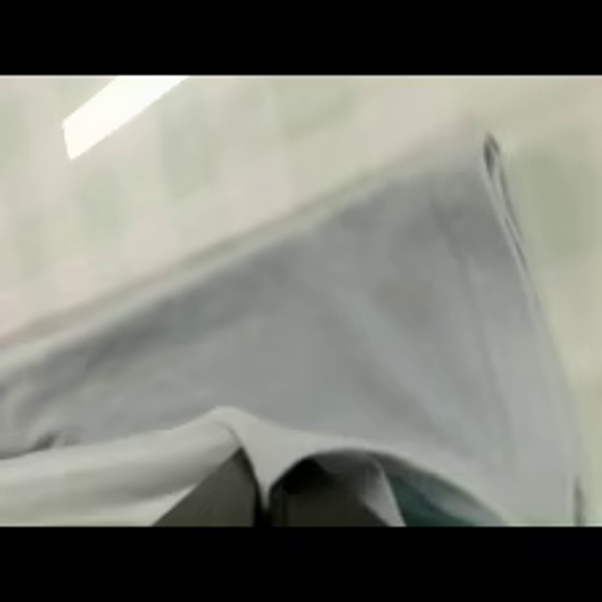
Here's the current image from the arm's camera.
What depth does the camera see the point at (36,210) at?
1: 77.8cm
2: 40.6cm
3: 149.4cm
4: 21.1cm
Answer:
2
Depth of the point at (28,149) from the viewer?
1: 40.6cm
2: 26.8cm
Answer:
1
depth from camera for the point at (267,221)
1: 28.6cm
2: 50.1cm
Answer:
1
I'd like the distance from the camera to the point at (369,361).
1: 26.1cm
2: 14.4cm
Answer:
1
